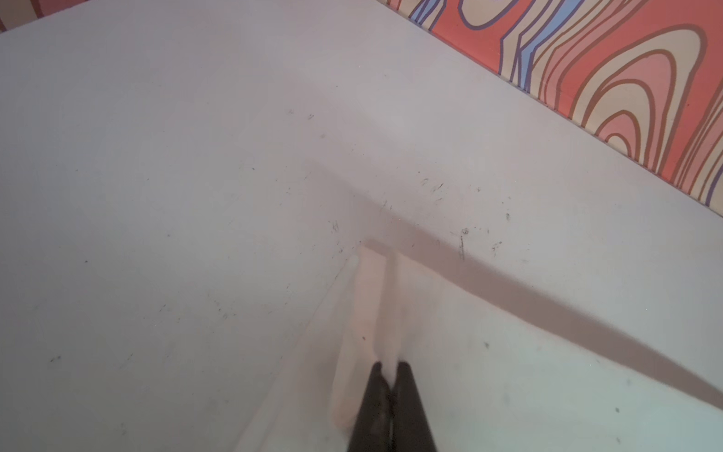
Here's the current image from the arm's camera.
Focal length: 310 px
Let me know the depth of the spot at [487, 258].
A: 208 mm
B: 147 mm
A
Checking: how far is the spot at [656, 83] from my camera right now?
A: 185 mm
B: 282 mm
B
Measure how far the spot at [487, 258] and the spot at [235, 291] are from each other.
A: 270 mm
B: 91 mm
C: 156 mm
D: 468 mm
C
Can you tell me which is farther away, the spot at [340, 402] or the spot at [209, 214]?
A: the spot at [340, 402]
B: the spot at [209, 214]
B
Find the distance between the spot at [40, 446] and the spot at [340, 402].
A: 230 mm
B: 110 mm
B
